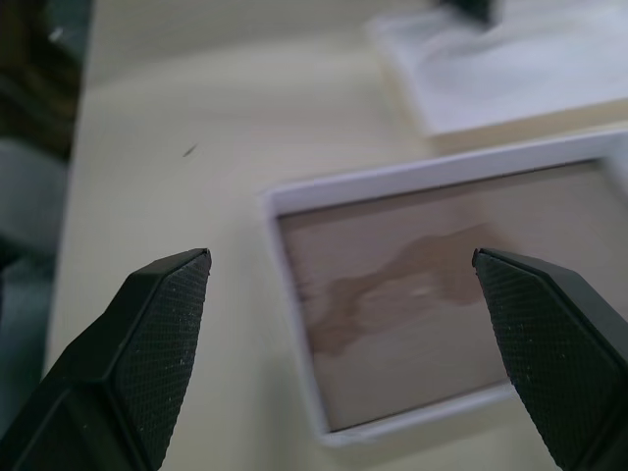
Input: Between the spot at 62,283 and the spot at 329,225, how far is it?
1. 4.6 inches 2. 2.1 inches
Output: 1. 4.6 inches
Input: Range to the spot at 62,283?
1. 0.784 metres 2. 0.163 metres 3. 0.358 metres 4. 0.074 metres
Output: 2. 0.163 metres
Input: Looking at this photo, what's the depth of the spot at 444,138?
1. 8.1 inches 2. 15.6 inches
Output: 1. 8.1 inches
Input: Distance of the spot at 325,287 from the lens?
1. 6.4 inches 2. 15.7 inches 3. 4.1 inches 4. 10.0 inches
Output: 1. 6.4 inches
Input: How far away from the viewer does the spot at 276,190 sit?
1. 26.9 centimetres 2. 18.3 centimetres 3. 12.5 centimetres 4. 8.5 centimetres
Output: 2. 18.3 centimetres
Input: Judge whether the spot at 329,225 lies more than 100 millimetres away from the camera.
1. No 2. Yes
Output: 2. Yes
